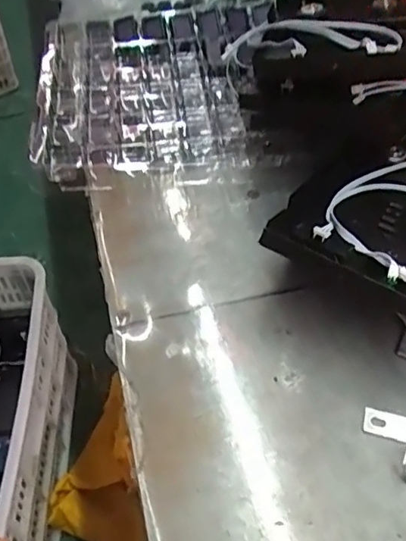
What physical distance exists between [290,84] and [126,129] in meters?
0.17

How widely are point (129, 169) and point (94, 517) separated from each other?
785 millimetres

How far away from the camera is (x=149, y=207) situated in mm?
508

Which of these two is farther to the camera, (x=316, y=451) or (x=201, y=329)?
(x=201, y=329)

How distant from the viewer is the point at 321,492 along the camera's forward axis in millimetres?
344

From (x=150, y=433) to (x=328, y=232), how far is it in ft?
0.61

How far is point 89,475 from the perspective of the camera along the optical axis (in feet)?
3.45

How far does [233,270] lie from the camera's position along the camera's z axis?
0.46 metres

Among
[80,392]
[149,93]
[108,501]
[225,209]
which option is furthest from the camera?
[80,392]

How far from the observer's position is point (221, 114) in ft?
1.81

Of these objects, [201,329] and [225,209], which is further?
[225,209]

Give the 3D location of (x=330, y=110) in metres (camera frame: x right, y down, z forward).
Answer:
(0.106, -0.133, 0.448)

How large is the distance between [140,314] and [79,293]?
2.295ft

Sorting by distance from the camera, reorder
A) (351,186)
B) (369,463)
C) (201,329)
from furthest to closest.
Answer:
(351,186), (201,329), (369,463)

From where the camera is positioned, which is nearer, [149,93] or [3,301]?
[149,93]

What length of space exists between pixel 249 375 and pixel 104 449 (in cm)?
76.1

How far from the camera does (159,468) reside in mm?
349

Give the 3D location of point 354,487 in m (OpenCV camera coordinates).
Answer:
(0.097, 0.139, 0.345)

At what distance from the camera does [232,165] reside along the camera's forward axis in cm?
51.2

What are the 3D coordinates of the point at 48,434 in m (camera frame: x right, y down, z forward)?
(-0.308, 0.328, 1.072)

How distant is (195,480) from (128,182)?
27.5cm

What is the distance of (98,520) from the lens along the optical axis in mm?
1029

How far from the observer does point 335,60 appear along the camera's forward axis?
0.42 meters
